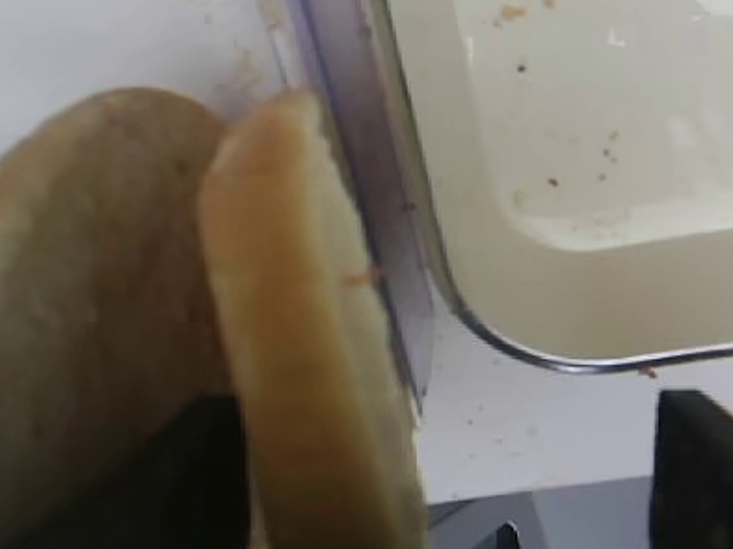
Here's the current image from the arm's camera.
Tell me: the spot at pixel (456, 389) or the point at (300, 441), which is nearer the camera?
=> The point at (300, 441).
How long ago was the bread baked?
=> Can't tell from the photo.
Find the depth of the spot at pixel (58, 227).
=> Around 11.0 centimetres.
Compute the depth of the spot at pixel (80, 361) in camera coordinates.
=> Around 11.3 centimetres.
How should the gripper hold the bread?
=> Grip it gently so that the soft bread doesn't get squashed or torn.
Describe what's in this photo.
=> A close-up view shows golden-brown bread on the left, next to a thin upright divider. On the right is a pale, shiny tray with rounded corners and a few crumbs and dark specks in it. Dark, blurry gripper fingers show at the lower edges, and the surface underneath is white with scattered crumbs.
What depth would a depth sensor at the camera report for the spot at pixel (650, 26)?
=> Around 14.9 centimetres.
